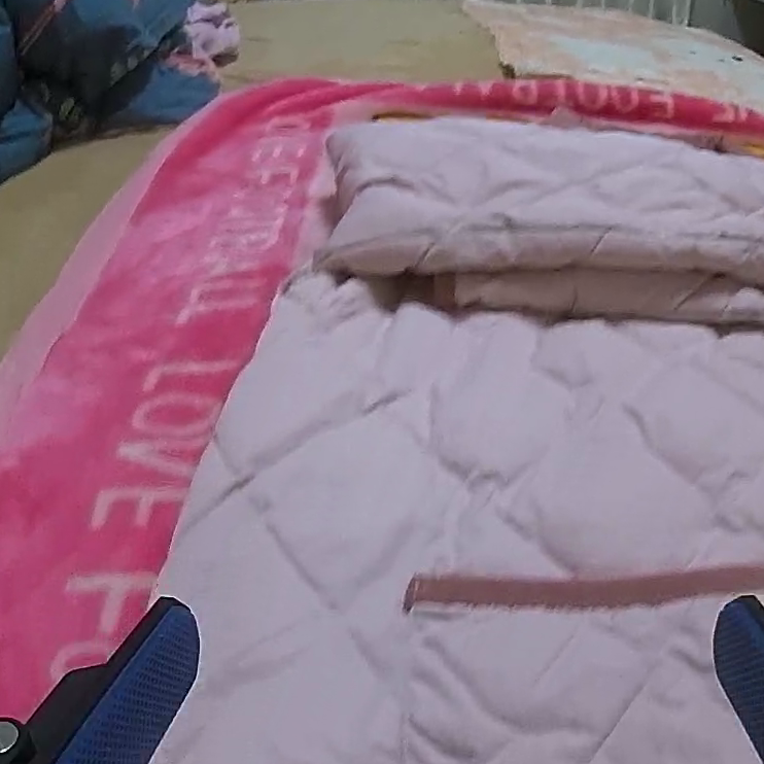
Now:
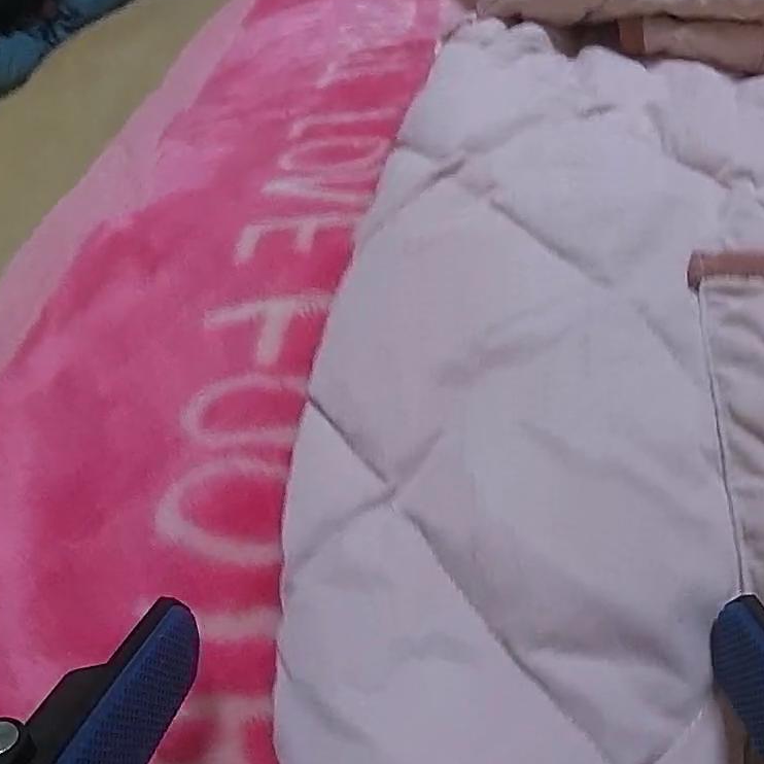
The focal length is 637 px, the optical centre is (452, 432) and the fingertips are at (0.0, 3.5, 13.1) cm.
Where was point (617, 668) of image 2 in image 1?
out of view
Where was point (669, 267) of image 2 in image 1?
[390, 591]
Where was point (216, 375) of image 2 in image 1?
[73, 636]
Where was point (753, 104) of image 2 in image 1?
[540, 371]
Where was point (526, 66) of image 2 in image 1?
[337, 341]
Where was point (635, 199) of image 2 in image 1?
[374, 528]
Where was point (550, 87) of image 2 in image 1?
[346, 377]
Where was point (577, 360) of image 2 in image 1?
[297, 680]
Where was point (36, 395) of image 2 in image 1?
out of view
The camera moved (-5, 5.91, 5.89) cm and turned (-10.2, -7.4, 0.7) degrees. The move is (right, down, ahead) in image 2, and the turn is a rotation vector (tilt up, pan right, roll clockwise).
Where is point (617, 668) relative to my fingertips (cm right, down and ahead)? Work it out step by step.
Same point in image 1: out of view, so can't triangulate
Depth by eye ≈ 10.5 cm
Right of the camera ≈ 2.9 cm
Down from the camera ≈ 4.2 cm
Offset = (right, down, depth) − fingertips = (2.9, 4.2, 10.5) − (0.0, 3.5, 13.1) = (2.9, 0.7, -2.6) cm
Would closing now pinch that exact spot? maybe
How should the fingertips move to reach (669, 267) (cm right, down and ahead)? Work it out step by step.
Same point in image 1: (390, 591)
Lens distortion: too large to triangulate
Depth by eye ≈ 15.4 cm
Right of the camera ≈ 5.6 cm
Down from the camera ≈ -4.3 cm
Offset = (right, down, depth) − fingertips = (5.6, -4.3, 15.4) − (0.0, 3.5, 13.1) = (5.6, -7.8, 2.3) cm
Would closing now pinch that exact spot? no
